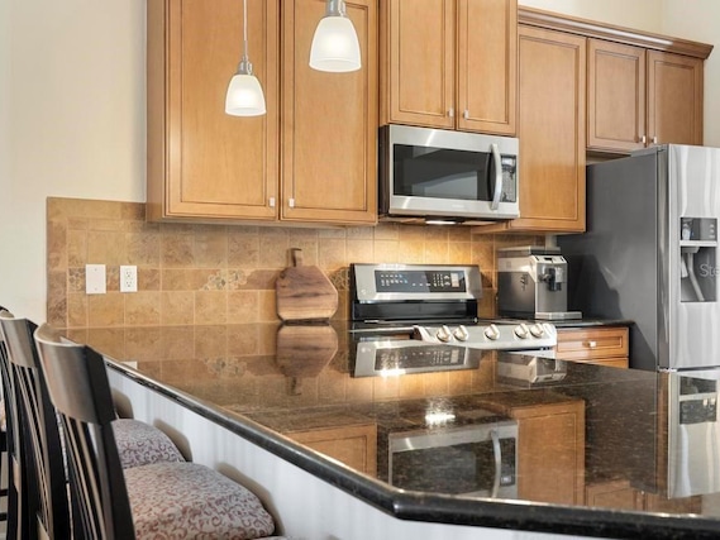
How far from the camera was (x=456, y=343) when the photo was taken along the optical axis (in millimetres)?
3157

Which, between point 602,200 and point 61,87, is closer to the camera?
point 61,87

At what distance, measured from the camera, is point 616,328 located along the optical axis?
11.8 feet

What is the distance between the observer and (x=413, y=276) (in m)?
3.69

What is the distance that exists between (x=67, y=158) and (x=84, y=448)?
251 centimetres

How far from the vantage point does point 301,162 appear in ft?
10.4

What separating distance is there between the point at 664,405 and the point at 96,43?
9.32ft

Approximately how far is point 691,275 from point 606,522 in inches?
130

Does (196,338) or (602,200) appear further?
(602,200)

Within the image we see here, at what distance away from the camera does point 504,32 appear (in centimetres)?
358

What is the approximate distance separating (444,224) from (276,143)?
110cm

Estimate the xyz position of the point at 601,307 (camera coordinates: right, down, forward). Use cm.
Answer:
(127, 20, 382)

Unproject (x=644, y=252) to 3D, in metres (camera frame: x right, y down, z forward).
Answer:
(1.40, -0.09, 3.56)

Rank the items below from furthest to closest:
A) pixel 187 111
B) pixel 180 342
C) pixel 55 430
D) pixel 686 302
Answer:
pixel 686 302, pixel 187 111, pixel 180 342, pixel 55 430

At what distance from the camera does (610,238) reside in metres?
3.77

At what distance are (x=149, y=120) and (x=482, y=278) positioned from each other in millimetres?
1910

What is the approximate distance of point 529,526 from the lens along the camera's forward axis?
61 centimetres

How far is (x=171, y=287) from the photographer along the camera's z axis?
10.6ft

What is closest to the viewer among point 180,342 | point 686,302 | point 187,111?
point 180,342

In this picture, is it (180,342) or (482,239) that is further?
(482,239)

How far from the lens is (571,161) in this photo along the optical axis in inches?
151

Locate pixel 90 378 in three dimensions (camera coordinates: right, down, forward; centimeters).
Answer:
(-29, 12, 78)

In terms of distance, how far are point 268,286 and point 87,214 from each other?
2.81ft
